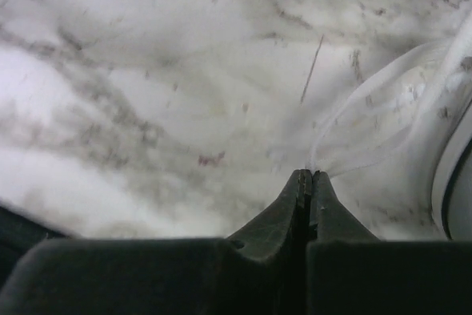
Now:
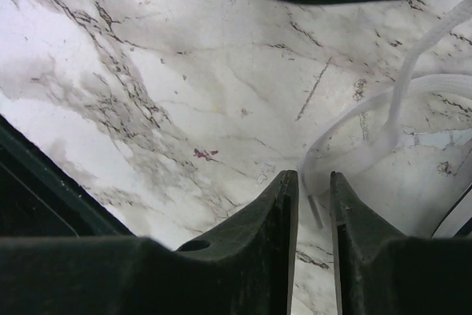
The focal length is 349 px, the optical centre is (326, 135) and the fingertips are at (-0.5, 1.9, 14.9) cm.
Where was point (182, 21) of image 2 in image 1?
[163, 30]
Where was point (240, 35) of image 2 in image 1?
[228, 33]
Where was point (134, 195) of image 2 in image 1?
[139, 223]
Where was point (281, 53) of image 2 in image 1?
[273, 41]
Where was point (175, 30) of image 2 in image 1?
[156, 41]
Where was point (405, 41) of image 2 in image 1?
[388, 8]
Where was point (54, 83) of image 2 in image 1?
[17, 127]
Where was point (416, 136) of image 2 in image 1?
[414, 91]
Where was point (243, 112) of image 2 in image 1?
[245, 108]
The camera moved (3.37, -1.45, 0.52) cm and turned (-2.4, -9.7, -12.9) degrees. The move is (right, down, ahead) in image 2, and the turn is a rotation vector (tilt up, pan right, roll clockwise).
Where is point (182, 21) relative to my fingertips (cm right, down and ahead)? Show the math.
Same point in image 1: (163, 30)
Lens distortion: small
With the camera's turn undone = (163, 30) rotated by (2.4, 9.7, 12.9) degrees = (255, -6)
Disparity in x = 255 - 182 = 73 px
Pixels from centre = 255 - 326 = -71 px
Depth = (focal length * move right - pixels from centre * move ahead) / disparity = (349 * 3.37 - (-71) * 0.52) / 73 = (1176.13 - (-36.92)) / 73 = 1213.05 / 73 = 16.6 cm
Right of the camera = (x - centre x) * depth / focal length = (182 - 326) * 16.6 / 349 = -6.8 cm
Down from the camera = (y - centre y) * depth / focal length = (21 - 135) * 16.6 / 349 = -5.4 cm
From the fingertips = (right, down, depth) - fingertips = (-6.8, -5.4, 16.6) - (-0.5, 1.9, 14.9) = (-6.3, -7.3, 1.7) cm
Between the fingers? no
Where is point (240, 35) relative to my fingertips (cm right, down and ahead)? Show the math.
Same point in image 1: (228, 33)
Lens distortion: small
With the camera's turn undone = (228, 33) rotated by (2.4, 9.7, 12.9) degrees = (314, 7)
Disparity in x = 314 - 240 = 74 px
Pixels from centre = 314 - 326 = -12 px
Depth = (focal length * move right - pixels from centre * move ahead) / disparity = (349 * 3.37 - (-12) * 0.52) / 74 = (1176.13 - (-6.24)) / 74 = 1182.37 / 74 = 16.0 cm
Right of the camera = (x - centre x) * depth / focal length = (240 - 326) * 16.0 / 349 = -3.9 cm
Down from the camera = (y - centre y) * depth / focal length = (35 - 135) * 16.0 / 349 = -4.6 cm
From the fingertips = (right, down, depth) - fingertips = (-3.9, -4.6, 16.0) - (-0.5, 1.9, 14.9) = (-3.4, -6.5, 1.1) cm
Between the fingers? no
